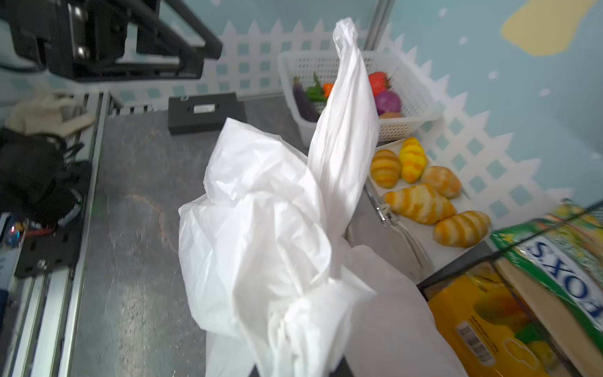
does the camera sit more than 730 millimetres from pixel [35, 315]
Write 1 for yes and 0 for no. 0
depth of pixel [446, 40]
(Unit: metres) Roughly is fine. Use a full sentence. Along the camera's viewing axis, pixel [446, 40] is 0.51 metres out.
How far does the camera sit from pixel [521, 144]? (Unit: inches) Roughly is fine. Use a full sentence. The range from the camera to pixel [521, 144] is 17 inches.
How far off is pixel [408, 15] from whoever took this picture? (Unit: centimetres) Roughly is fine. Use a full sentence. Measured from the camera, pixel [408, 15] is 58 centimetres away.
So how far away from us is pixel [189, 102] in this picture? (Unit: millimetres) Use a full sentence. The distance from the camera to pixel [189, 102] is 556 millimetres.
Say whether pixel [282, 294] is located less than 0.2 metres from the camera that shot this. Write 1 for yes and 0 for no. 1
